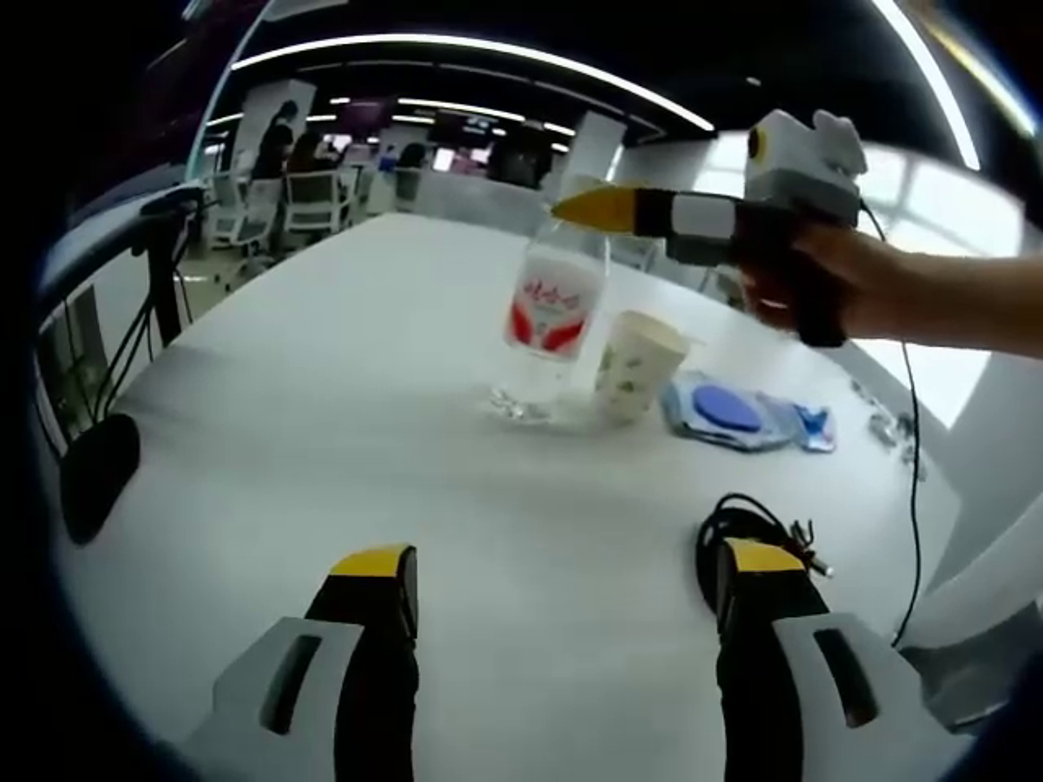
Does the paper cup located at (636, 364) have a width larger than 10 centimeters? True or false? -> false
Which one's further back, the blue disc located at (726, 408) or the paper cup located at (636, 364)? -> the blue disc
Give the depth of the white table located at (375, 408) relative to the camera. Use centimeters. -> approximately 21.8 centimeters
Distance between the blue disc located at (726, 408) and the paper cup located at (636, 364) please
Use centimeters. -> approximately 17.7 centimeters
